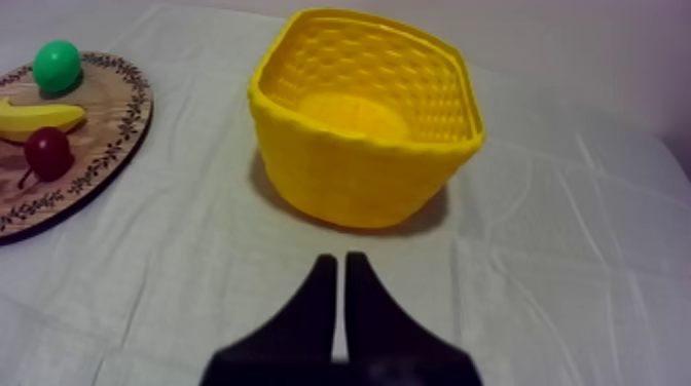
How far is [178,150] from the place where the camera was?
1.152 ft

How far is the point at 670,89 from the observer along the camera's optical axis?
1.892 ft

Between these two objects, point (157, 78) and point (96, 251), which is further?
point (157, 78)

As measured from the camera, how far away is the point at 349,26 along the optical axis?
39.9 centimetres

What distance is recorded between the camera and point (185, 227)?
0.982 feet

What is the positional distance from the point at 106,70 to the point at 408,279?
1.378 feet

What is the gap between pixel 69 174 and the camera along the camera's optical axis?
0.294m

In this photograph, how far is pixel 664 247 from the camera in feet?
1.356

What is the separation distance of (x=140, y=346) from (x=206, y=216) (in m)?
0.122

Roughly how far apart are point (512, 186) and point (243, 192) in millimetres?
283

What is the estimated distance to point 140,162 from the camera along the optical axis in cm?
33.1

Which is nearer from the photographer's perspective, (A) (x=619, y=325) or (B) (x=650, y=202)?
(A) (x=619, y=325)

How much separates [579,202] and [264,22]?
0.508 metres

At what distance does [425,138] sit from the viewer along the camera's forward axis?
0.399 meters

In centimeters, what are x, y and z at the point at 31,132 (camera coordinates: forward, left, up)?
(30.1, 32.8, 6.2)

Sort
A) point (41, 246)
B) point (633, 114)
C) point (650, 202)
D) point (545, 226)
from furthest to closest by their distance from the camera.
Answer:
point (633, 114) > point (650, 202) > point (545, 226) > point (41, 246)

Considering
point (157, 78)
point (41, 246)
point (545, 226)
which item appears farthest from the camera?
point (157, 78)

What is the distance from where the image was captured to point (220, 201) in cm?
32.4

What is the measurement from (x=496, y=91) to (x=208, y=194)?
0.434 meters

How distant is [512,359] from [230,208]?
0.260 metres

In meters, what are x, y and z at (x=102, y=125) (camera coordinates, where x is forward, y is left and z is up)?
(0.346, 0.262, 0.071)

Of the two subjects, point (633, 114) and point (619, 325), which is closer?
point (619, 325)

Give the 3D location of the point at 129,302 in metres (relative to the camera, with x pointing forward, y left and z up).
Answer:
(0.244, 0.162, -0.077)
